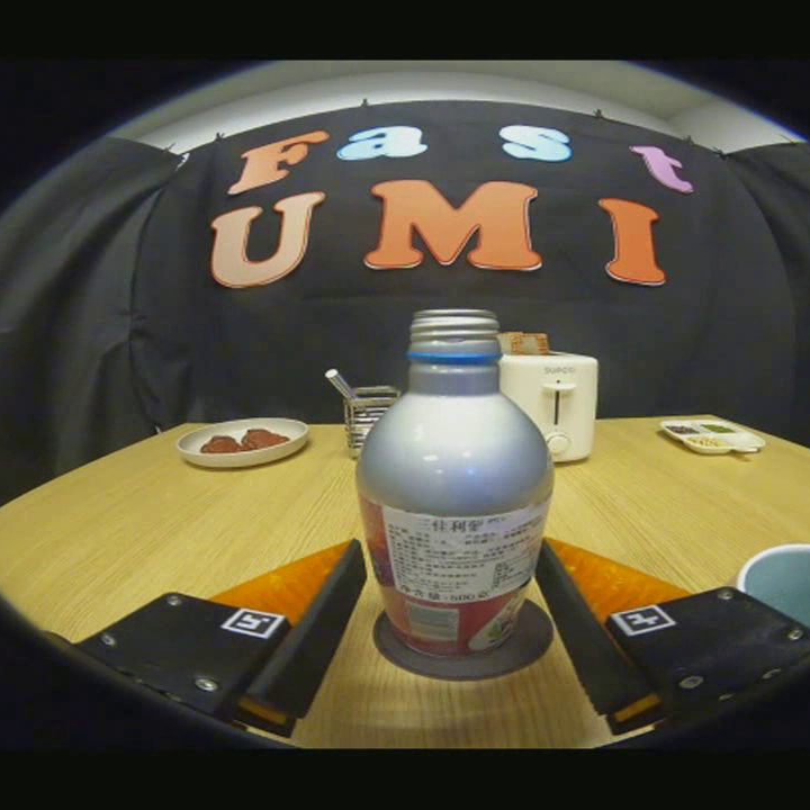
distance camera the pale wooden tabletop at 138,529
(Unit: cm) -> 23.8 cm
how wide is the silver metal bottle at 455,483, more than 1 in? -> yep
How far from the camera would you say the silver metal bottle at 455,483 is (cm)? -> 9.8 cm
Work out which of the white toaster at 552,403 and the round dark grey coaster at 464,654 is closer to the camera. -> the round dark grey coaster
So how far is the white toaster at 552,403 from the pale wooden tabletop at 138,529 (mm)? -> 433 mm
